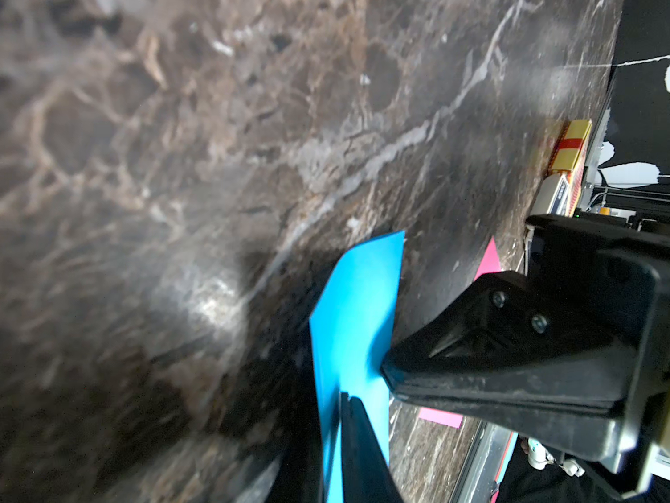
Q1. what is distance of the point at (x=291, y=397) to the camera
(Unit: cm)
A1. Roughly 8.9 centimeters

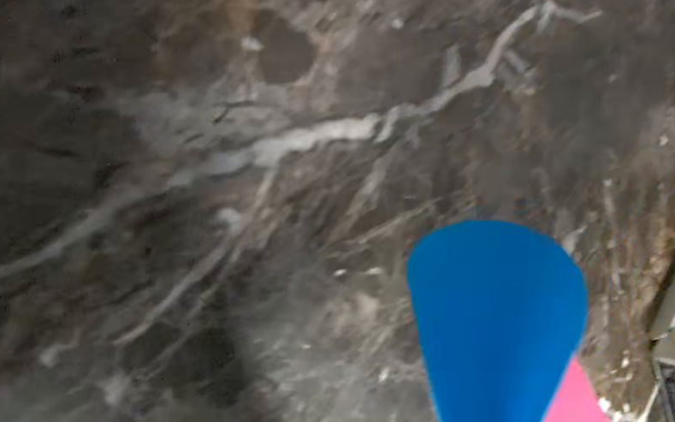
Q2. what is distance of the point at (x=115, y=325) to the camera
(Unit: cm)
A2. Roughly 12.8 centimeters

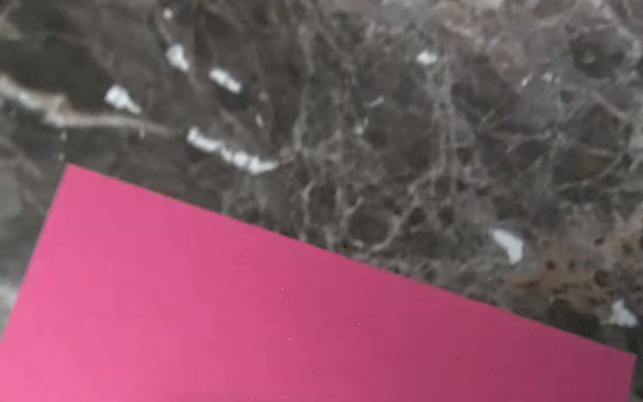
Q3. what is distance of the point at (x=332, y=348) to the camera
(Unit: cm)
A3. Roughly 10.4 centimeters

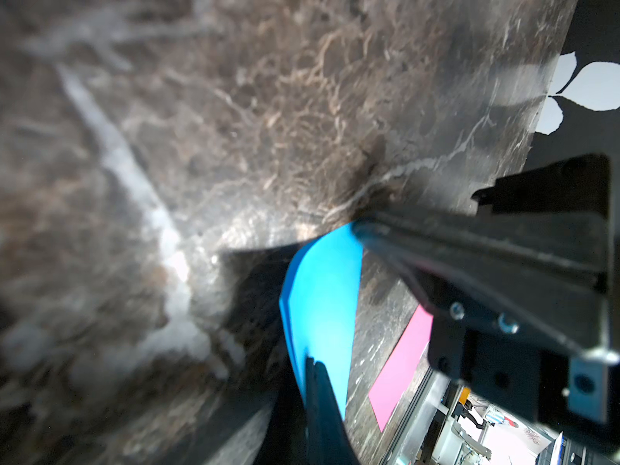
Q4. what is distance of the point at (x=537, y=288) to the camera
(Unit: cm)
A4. Roughly 7.6 centimeters

